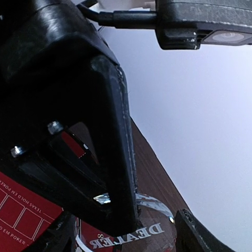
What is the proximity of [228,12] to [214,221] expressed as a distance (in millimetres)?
713

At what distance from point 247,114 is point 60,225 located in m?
0.561

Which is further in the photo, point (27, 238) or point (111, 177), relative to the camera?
point (27, 238)

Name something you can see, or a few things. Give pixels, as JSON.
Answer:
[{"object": "clear DEALER button", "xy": [149, 231]}]

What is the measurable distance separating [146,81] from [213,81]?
234mm

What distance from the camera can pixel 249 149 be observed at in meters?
0.468

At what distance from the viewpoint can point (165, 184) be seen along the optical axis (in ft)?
1.878

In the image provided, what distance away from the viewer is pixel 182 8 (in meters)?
0.050

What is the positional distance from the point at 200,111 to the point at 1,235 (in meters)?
0.591

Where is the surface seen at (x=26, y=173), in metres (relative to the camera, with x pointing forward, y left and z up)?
(0.066, 0.042, -0.021)

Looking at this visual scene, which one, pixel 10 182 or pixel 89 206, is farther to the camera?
pixel 10 182

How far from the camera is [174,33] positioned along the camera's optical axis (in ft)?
0.199

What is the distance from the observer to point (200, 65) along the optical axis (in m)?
0.509

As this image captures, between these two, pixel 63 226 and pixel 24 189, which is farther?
pixel 24 189

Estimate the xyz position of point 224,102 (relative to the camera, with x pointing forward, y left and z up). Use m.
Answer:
(0.491, -0.302, 0.071)

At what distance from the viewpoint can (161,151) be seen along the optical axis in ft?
2.060

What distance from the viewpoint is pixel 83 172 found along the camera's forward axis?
0.298ft

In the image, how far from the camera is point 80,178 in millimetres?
88
